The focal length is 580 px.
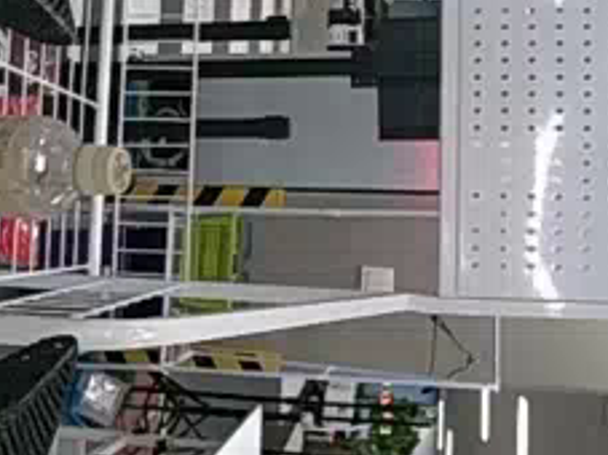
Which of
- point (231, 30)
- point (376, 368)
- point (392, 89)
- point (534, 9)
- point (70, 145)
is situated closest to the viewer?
point (70, 145)

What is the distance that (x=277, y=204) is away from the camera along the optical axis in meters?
2.229

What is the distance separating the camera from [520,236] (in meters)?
0.542

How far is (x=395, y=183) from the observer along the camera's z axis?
222.8cm

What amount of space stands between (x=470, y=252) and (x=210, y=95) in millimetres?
1992

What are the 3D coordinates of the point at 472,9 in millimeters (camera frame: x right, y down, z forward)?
(162, -209, 542)

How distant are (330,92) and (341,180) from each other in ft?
1.181

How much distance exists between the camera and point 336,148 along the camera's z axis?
89.24 inches

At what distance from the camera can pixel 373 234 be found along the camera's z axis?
2197 millimetres

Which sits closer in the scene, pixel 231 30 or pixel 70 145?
pixel 70 145

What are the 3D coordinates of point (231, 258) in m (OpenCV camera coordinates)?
(-0.241, 0.100, 1.953)

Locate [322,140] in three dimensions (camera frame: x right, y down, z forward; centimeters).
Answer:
(7.4, -34.5, 227.6)

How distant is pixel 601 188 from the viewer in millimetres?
538

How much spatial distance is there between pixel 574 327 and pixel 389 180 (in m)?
0.844

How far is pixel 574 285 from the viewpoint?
1.773 ft

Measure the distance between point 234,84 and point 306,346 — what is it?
108.7 centimetres

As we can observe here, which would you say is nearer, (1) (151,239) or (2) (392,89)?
(2) (392,89)

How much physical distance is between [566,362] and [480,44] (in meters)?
1.852

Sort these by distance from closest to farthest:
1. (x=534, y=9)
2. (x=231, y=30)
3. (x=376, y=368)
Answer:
(x=534, y=9), (x=231, y=30), (x=376, y=368)

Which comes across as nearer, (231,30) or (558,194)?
(558,194)

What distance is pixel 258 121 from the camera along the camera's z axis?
5.831ft

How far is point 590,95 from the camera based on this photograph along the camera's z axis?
536 mm

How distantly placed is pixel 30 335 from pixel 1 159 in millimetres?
102
